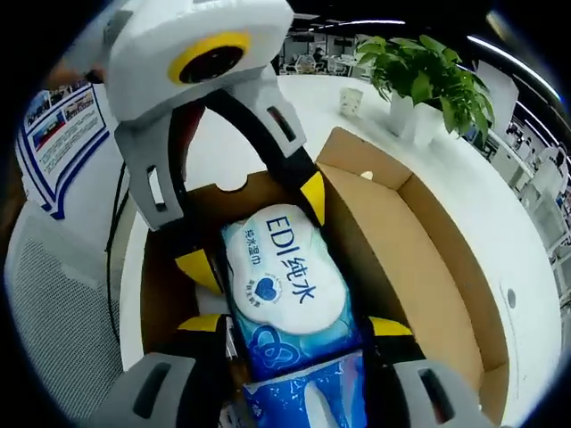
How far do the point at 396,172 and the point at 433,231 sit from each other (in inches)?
3.49

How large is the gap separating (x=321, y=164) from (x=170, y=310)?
0.180 meters

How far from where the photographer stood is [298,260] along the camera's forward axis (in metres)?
0.132

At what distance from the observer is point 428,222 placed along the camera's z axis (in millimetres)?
195

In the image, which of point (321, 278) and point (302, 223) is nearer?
point (321, 278)

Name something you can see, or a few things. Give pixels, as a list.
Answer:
- potted plant (428, 76)

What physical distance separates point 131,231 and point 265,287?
26.7 cm

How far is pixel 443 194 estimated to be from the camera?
0.276 metres

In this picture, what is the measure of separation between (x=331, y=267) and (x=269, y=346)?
0.070m

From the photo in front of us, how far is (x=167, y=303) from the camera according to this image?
0.116 metres

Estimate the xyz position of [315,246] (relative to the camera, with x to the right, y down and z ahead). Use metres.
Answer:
(0.016, 0.013, 0.139)

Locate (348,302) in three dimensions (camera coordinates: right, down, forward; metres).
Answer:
(0.038, 0.050, 0.119)

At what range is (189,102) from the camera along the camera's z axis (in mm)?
76

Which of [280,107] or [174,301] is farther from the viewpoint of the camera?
[174,301]

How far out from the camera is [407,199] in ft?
0.730

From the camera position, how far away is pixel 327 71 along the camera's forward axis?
11.159 ft

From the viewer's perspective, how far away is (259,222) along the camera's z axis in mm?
155

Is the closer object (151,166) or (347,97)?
(151,166)
